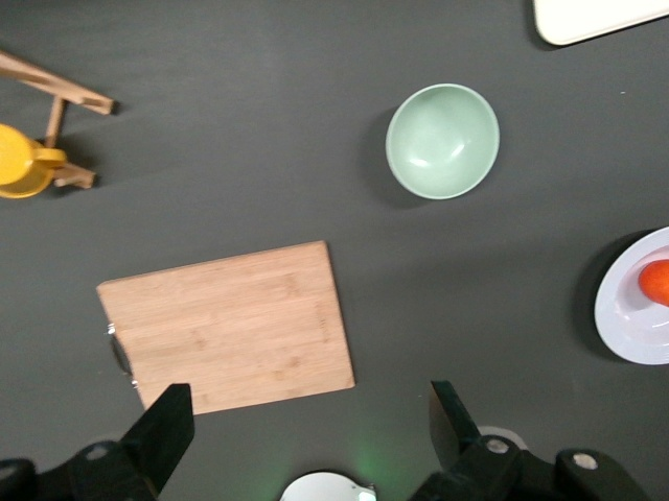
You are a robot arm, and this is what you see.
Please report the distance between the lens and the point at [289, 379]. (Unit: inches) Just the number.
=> 24.5
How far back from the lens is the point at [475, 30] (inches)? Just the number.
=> 19.5
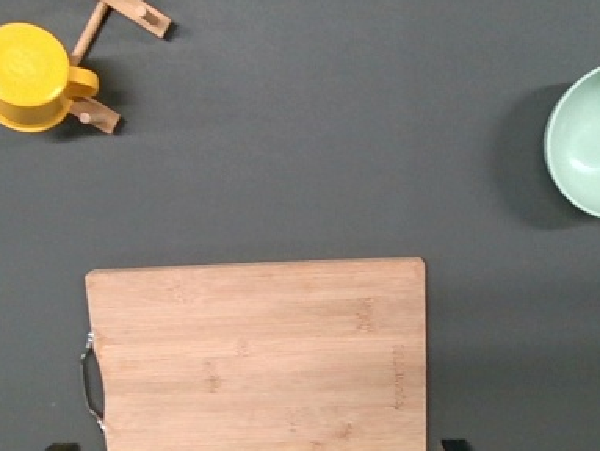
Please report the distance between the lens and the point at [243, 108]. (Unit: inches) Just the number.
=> 22.6
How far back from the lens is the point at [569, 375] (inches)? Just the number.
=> 23.7
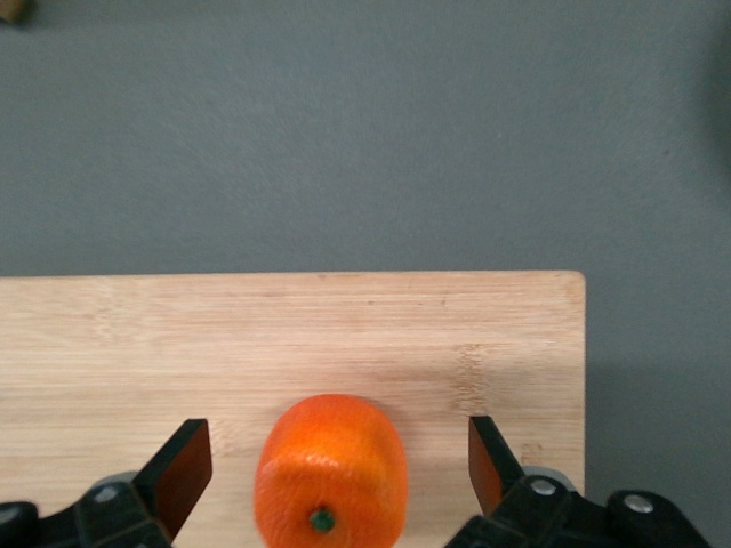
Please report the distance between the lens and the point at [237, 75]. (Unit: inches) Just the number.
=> 9.0
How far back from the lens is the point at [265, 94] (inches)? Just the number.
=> 9.0
